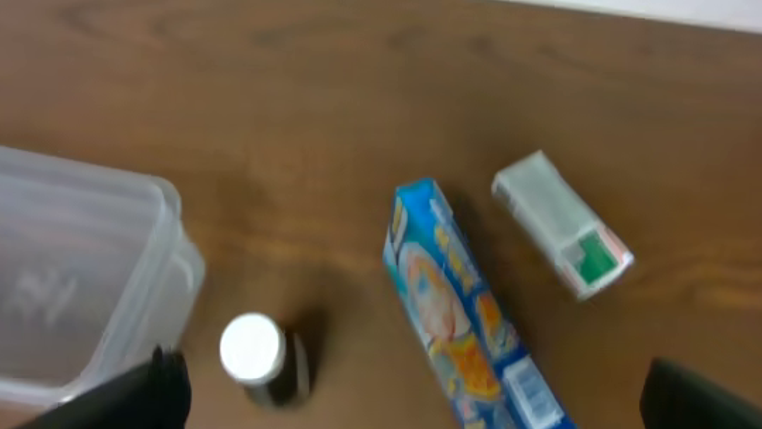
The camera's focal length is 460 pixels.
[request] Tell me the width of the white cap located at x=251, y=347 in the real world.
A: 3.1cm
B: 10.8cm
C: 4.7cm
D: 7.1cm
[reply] A
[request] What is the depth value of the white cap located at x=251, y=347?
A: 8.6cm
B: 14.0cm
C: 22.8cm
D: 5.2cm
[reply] C
